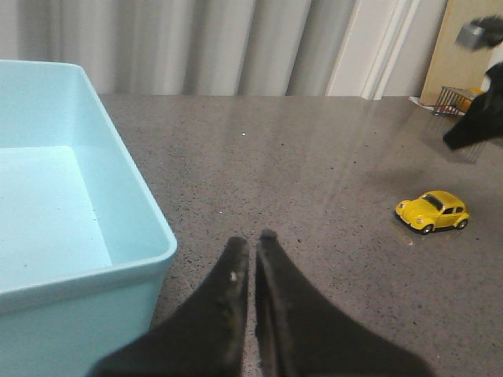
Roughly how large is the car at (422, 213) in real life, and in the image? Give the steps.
True size: about 8.8 cm
Edge pixels: (399, 217), (465, 207)
Size in the image = sqrt((465 - 399)^2 + (217 - 207)^2) = 67 px
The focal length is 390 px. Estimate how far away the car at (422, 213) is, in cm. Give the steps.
Depth = focal length * true size / size in the image = 390 * 8.8 / 67 = 51.2 cm
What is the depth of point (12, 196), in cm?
35.8
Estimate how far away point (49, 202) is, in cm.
36.5
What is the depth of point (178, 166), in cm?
49.6
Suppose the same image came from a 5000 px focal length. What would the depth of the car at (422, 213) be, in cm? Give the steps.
Depth = focal length * true size / size in the image = 5000 * 8.8 / 67 = 656.7 cm
